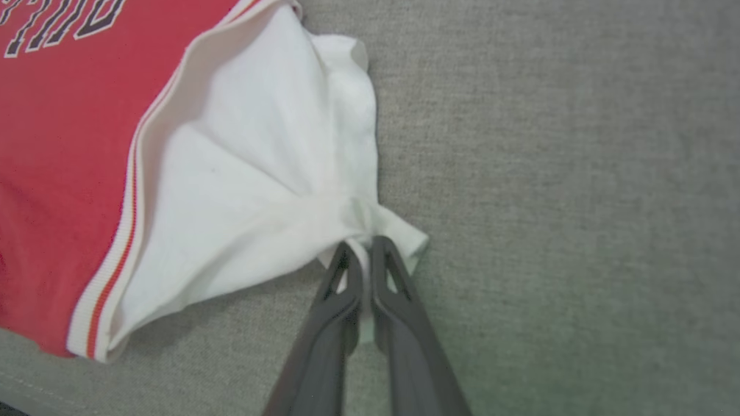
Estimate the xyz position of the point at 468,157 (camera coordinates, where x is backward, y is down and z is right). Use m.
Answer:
(-0.132, -0.018, 0.036)

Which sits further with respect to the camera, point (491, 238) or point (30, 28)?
point (30, 28)

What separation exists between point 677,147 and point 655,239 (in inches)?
1.29

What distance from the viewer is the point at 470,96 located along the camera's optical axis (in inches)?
5.40

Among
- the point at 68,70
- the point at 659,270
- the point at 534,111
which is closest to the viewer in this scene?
the point at 659,270

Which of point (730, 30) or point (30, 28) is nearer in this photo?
point (730, 30)

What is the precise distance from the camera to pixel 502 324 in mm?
116

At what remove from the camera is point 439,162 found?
5.29 inches

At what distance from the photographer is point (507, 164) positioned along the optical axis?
129mm

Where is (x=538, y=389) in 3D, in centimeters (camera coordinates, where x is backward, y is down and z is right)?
(-10.9, 5.7, 5.3)

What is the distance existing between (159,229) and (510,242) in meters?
0.137

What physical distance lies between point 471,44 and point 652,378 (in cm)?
12.9

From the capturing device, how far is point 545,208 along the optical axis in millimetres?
122

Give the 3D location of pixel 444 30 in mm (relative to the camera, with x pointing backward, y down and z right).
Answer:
(-145, -71, 30)

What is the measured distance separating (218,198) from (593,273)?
0.457 feet

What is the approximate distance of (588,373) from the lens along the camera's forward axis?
0.353 ft

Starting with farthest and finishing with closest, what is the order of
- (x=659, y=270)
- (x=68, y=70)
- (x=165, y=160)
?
(x=68, y=70) → (x=165, y=160) → (x=659, y=270)

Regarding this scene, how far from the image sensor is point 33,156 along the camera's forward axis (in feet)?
0.541

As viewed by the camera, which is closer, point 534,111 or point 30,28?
point 534,111

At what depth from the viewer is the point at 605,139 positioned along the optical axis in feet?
0.405

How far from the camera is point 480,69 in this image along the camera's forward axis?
13.9 cm

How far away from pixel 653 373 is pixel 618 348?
0.45 inches

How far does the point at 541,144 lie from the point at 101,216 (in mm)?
182
